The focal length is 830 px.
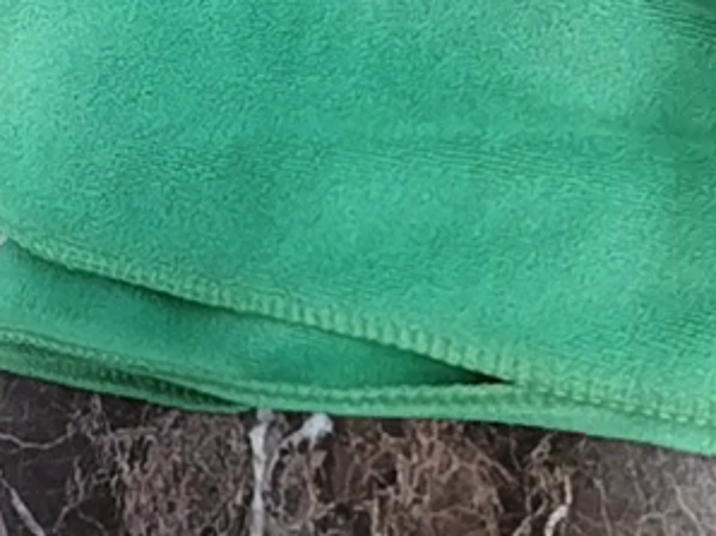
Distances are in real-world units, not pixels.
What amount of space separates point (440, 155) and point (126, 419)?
107 millimetres

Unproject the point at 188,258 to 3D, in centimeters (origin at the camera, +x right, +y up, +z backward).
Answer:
(-3.9, 0.2, -18.8)

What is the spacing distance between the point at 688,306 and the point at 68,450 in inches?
6.37

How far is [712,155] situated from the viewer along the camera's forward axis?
0.524 feet

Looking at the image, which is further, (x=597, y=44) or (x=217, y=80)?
(x=217, y=80)

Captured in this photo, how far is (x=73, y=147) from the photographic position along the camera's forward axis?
202mm

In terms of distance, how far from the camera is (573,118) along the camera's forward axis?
0.170 meters

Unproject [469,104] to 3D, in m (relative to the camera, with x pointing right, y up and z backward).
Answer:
(0.024, 0.036, -0.177)

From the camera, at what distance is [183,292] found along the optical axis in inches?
7.35

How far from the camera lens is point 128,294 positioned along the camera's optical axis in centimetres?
19.4

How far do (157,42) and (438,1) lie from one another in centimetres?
7.3

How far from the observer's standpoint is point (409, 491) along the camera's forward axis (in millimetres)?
190

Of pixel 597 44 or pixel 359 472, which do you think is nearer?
pixel 597 44

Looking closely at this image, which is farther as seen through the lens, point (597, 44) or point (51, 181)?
point (51, 181)

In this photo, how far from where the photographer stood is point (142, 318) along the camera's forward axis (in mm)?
192

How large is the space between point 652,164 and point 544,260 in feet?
0.101

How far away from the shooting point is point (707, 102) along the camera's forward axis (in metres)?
0.164

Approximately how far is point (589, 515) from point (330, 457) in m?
0.063

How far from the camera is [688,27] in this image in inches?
6.54

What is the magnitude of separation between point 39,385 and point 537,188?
0.144 m

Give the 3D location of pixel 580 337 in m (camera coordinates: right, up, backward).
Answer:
(0.043, -0.014, -0.157)
